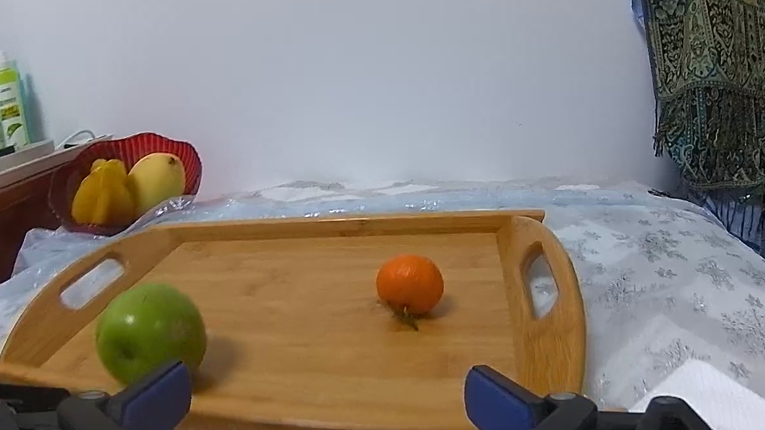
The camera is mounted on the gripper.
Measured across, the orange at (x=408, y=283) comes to 39 millimetres.
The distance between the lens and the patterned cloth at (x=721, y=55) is 446 millimetres.
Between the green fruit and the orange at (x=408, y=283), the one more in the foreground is the green fruit.
